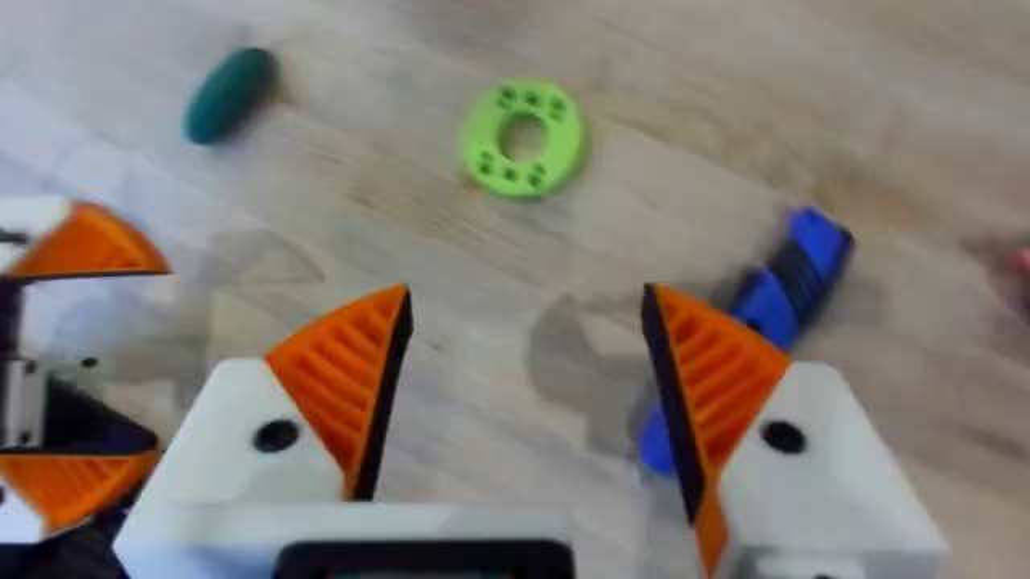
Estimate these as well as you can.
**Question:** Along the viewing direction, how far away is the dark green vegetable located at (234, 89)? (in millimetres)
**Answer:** Estimated at 455 millimetres.

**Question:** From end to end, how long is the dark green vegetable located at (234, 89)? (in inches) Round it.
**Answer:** It comes to about 4 inches.

